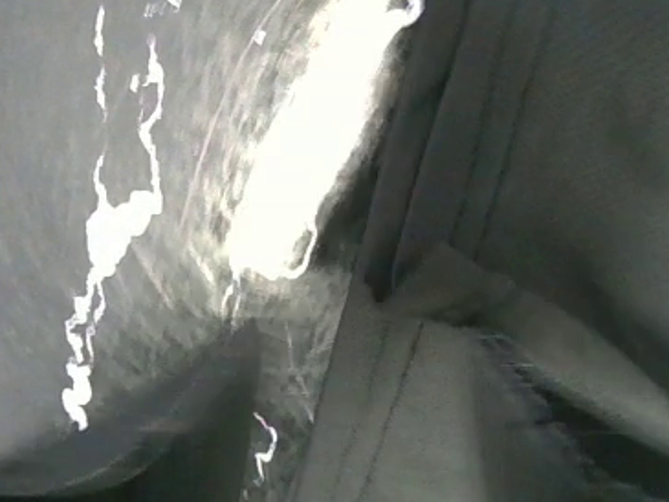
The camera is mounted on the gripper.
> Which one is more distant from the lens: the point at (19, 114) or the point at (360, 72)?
point at (19, 114)
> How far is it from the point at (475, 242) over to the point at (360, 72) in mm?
43
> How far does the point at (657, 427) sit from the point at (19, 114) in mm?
165
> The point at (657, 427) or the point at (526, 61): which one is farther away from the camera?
point at (657, 427)
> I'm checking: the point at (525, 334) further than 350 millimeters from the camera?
nope
